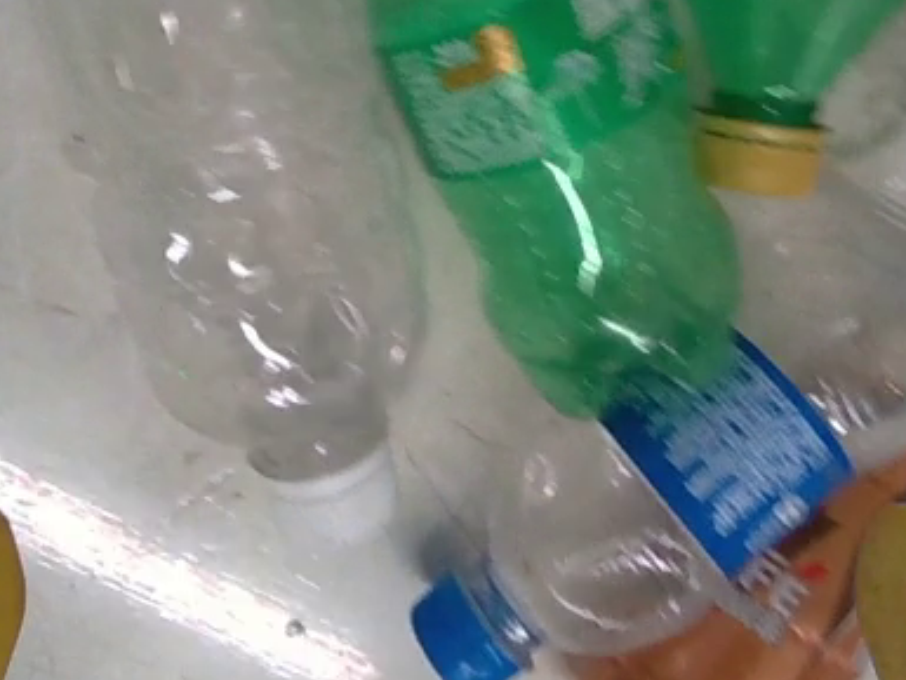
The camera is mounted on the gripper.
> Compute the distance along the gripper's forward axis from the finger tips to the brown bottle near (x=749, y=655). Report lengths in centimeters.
9.4 cm
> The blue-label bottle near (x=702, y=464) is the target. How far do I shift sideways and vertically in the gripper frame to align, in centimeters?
6.4 cm right and 7.8 cm down
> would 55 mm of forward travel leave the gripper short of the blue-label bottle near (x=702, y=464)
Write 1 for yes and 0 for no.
1
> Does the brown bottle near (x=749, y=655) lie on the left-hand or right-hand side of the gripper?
right
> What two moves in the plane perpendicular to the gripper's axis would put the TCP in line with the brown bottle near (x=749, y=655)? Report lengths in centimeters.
8.2 cm right and 13.5 cm down
